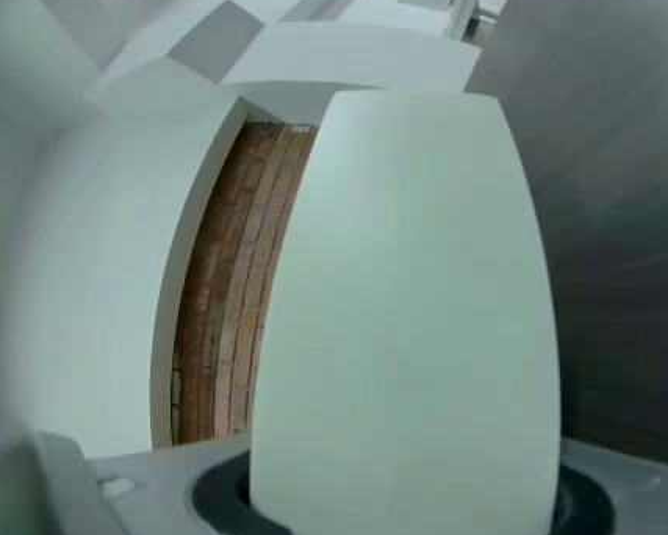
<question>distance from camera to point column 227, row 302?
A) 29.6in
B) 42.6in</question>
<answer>A) 29.6in</answer>
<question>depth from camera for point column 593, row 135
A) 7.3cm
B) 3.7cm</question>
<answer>A) 7.3cm</answer>
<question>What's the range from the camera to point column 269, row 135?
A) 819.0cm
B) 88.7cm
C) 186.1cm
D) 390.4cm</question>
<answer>B) 88.7cm</answer>
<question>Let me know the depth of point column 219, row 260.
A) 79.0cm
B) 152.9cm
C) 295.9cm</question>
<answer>A) 79.0cm</answer>
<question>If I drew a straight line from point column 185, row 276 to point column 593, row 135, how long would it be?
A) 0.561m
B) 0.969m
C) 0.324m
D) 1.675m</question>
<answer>B) 0.969m</answer>
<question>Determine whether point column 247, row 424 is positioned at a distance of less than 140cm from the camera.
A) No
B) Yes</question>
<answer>B) Yes</answer>
